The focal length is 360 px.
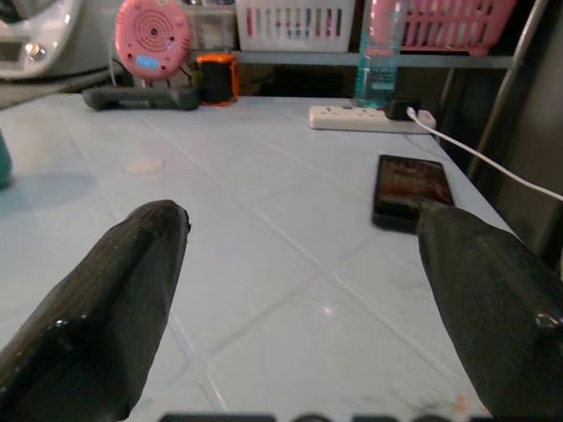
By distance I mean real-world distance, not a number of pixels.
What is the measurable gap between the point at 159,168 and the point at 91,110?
1.106 feet

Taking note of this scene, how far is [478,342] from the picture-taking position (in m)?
0.071

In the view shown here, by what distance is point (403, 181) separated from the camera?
1.222 ft

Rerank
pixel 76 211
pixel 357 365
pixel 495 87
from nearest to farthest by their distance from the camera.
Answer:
pixel 357 365 → pixel 76 211 → pixel 495 87

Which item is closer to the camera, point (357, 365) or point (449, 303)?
point (449, 303)

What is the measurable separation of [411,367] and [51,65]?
3.155ft

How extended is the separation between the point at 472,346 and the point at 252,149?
428mm

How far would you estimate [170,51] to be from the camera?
2.224 feet

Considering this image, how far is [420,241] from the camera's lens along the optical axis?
0.100 metres

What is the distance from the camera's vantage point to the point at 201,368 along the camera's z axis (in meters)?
0.194

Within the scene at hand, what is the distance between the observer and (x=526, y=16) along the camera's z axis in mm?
631

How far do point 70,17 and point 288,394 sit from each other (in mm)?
977

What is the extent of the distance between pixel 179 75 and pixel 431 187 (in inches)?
22.25

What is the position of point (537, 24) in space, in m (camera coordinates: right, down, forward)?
(0.458, -0.325, 0.621)

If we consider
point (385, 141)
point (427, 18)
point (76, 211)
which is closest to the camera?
point (76, 211)

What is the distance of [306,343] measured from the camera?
209 millimetres

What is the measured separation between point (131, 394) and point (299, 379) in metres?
0.139

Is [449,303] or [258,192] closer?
[449,303]

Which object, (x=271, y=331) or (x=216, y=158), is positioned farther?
(x=216, y=158)

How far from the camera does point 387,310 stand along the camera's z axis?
9.16 inches

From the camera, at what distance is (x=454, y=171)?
428 millimetres

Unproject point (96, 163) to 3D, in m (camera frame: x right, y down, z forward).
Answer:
(-0.225, -0.054, 0.436)

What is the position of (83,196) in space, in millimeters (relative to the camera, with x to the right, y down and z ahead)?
(-201, -12, 363)
